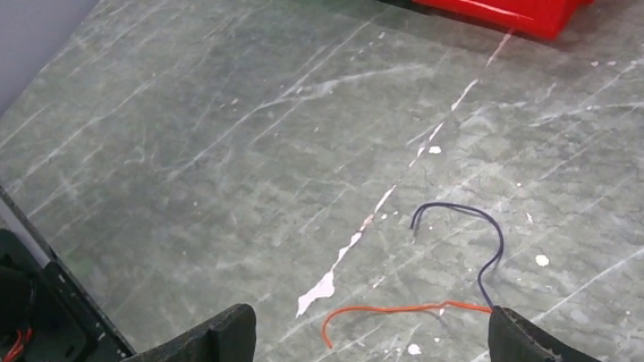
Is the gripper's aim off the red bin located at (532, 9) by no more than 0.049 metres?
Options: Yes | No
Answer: No
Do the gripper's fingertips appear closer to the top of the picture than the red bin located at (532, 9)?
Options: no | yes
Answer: no
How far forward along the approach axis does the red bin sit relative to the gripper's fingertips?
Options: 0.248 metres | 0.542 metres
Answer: 0.248 metres
